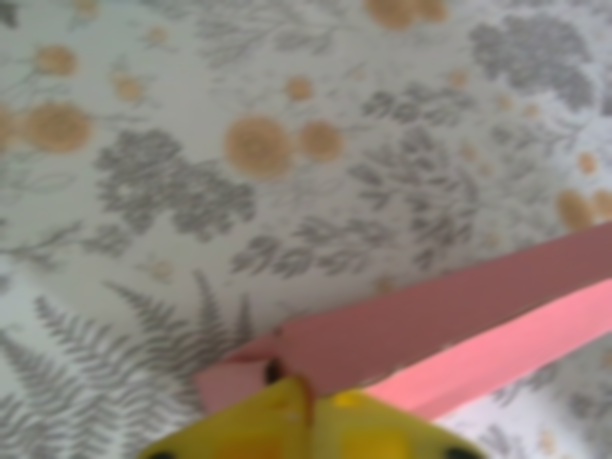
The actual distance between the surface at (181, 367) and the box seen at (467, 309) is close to 5.8 inches.
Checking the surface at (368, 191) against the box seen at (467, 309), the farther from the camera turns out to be the surface at (368, 191).
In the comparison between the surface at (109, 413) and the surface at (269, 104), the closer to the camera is the surface at (109, 413).
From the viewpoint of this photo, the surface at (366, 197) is 11.0 inches away.
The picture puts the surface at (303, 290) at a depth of 9.6 inches.
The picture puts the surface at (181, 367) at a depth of 8.2 inches.
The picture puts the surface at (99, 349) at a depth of 7.8 inches.
